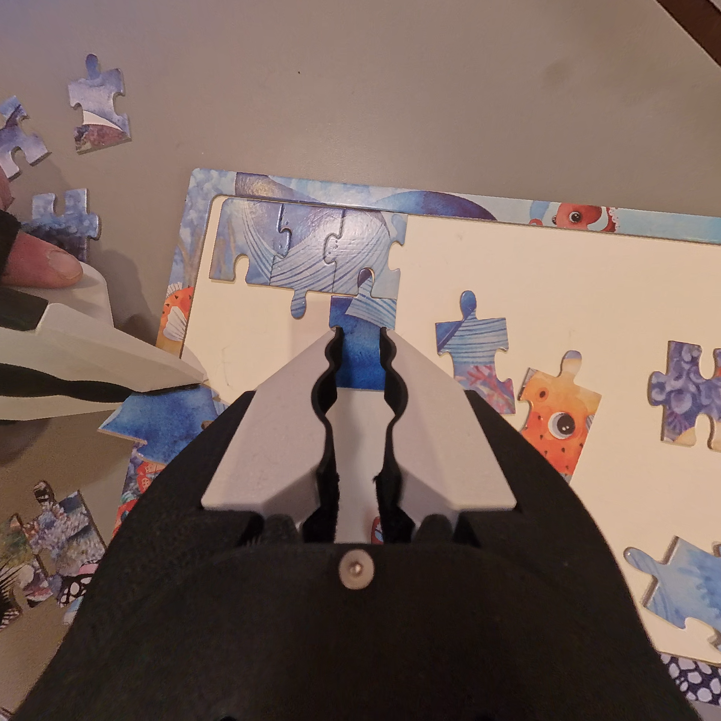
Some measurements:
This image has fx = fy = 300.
Prompt: Tell me the distance from the viewpoint to point (712, 554).
(A) 376 millimetres
(B) 630 millimetres
(C) 224 millimetres
(D) 134 millimetres
Response: D

Prompt: What's the distance to the puzzle tray at (202, 187) from the camera position?
(A) 335 millimetres
(B) 171 millimetres
Response: B

Prompt: What is the distance between the orange fish at (558, 421) and the puzzle tray at (202, 187), measured point to point?
(A) 225 millimetres
(B) 367 millimetres
Response: A

Prompt: Camera distance of point (376, 368)?
(A) 154 millimetres
(B) 239 millimetres
Response: A

